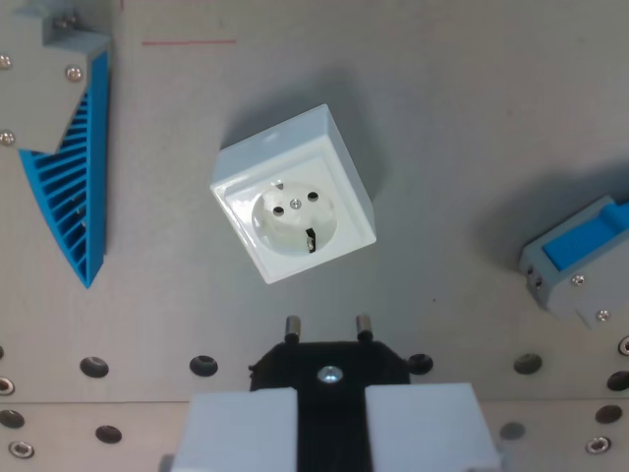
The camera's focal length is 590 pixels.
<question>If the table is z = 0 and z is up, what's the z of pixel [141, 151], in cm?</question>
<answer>0.0</answer>
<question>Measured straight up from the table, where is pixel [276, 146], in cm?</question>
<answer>3.2</answer>
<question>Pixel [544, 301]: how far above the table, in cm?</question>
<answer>3.9</answer>
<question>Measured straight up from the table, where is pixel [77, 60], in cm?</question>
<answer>3.8</answer>
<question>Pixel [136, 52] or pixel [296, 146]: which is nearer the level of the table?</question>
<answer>pixel [136, 52]</answer>
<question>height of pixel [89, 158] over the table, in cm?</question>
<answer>2.7</answer>
